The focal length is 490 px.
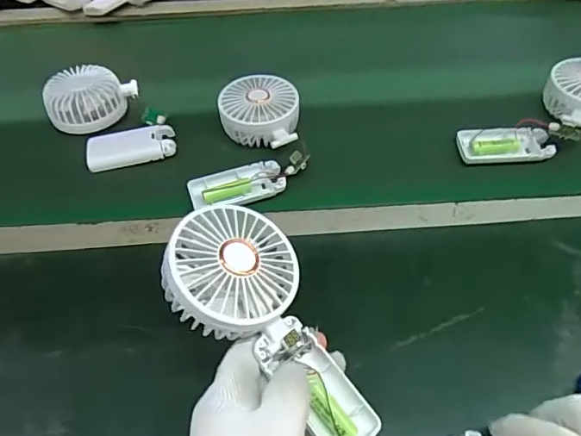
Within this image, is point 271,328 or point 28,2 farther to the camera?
point 28,2

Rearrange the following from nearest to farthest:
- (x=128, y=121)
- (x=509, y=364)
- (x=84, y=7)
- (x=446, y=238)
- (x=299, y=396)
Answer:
(x=299, y=396)
(x=509, y=364)
(x=446, y=238)
(x=128, y=121)
(x=84, y=7)

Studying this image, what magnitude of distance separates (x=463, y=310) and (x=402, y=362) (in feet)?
0.228

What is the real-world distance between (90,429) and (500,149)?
460 millimetres

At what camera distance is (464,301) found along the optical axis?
41.1 centimetres

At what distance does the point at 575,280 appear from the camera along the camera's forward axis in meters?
0.416

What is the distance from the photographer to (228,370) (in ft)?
0.990

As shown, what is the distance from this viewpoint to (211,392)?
29.0 centimetres

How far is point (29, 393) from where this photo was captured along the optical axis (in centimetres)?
37.6

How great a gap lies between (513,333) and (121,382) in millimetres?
308

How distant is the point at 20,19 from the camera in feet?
2.426

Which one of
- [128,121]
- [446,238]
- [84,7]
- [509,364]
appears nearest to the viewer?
[509,364]

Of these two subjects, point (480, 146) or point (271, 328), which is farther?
point (480, 146)

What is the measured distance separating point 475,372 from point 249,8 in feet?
1.958

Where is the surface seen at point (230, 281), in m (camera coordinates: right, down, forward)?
(-0.038, 0.040, 0.313)

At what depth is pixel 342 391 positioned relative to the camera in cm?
32.9

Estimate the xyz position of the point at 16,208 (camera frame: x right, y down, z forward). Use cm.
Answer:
(-32.4, -1.2, 58.6)

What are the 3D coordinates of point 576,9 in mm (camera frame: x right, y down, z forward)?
(425, -310, 735)

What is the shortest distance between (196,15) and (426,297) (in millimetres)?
548

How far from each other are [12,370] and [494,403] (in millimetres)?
368

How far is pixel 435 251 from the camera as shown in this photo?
0.440 m

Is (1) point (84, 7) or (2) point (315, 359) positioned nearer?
(2) point (315, 359)

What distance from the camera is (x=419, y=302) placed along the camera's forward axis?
0.412 meters
